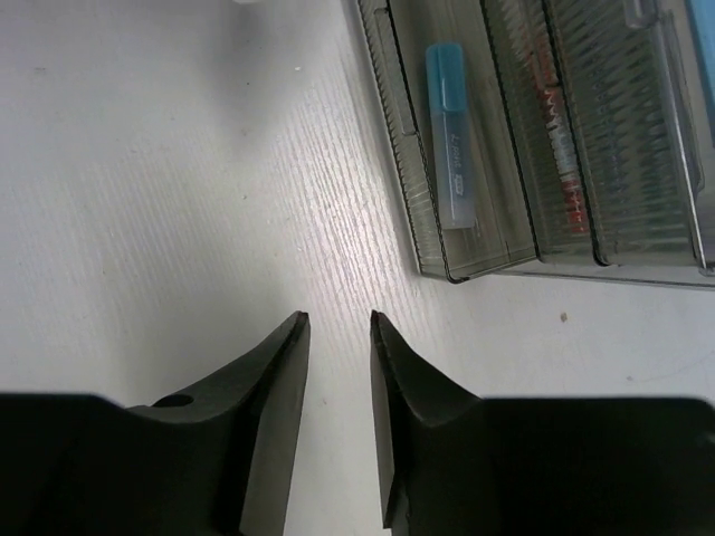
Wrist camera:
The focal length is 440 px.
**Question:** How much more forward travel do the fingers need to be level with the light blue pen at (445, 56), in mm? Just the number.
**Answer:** 200

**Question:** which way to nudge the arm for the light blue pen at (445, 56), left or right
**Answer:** right

